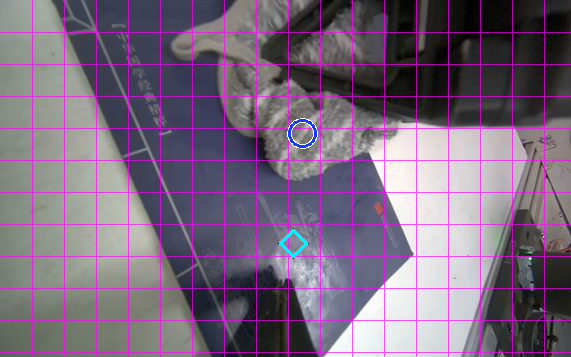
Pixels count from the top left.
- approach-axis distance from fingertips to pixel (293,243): 0.02 m.
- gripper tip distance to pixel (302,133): 0.07 m.
